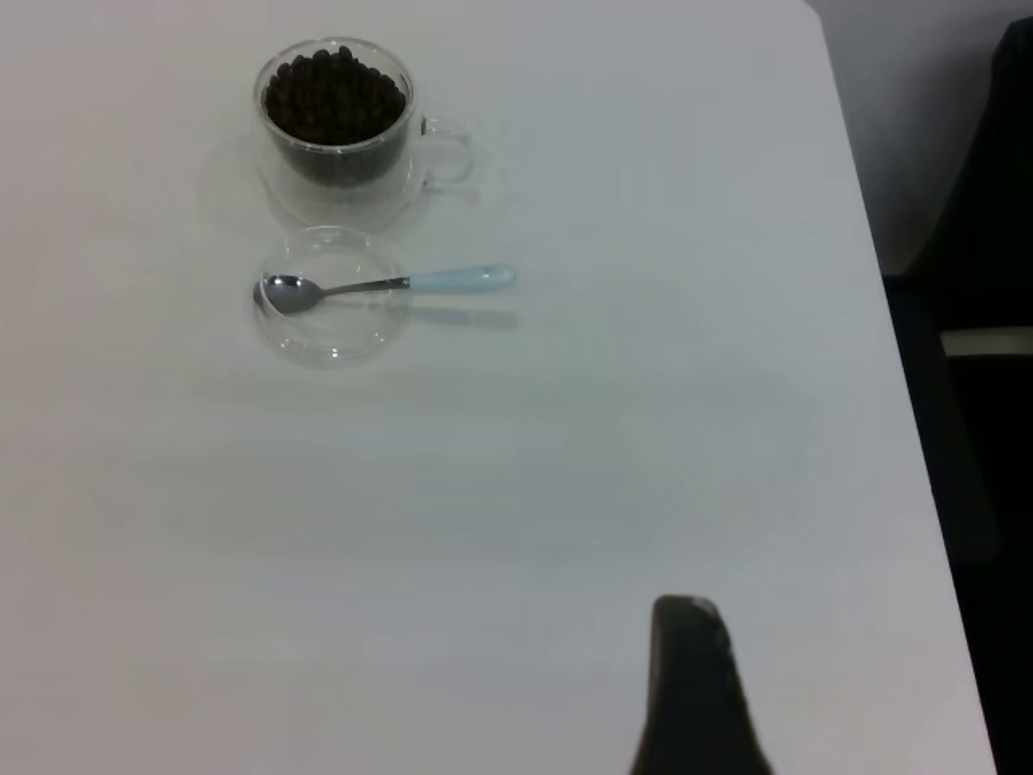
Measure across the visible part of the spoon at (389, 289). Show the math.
Actual span ≈ 14.5 cm
Endpoints: (254, 295), (510, 284)
Span in pixels = √((510 − 254)² + (295 − 284)²) = 256 px
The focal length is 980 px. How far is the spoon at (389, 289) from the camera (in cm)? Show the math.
Distance = focal length × actual span / span in pixels = 980 × 14.5 / 256 = 55.5 cm
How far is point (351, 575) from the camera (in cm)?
47.7
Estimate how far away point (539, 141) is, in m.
0.63
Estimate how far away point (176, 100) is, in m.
0.62
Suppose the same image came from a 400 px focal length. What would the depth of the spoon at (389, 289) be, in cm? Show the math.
Distance = focal length × actual span / span in pixels = 400 × 14.5 / 256 = 22.7 cm
